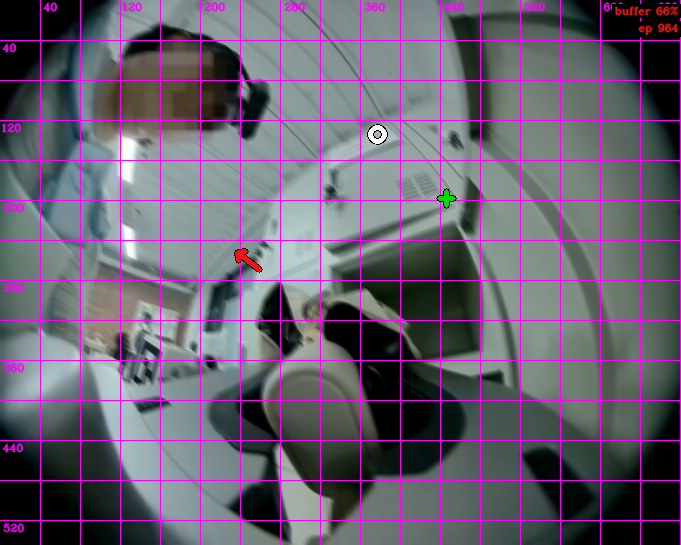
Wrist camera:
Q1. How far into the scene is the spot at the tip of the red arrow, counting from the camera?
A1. 2.37 m.

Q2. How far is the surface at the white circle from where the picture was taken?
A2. 0.39 m.

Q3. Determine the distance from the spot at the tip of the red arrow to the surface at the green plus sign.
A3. 2.82 m.

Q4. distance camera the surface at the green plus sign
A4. 0.22 m.

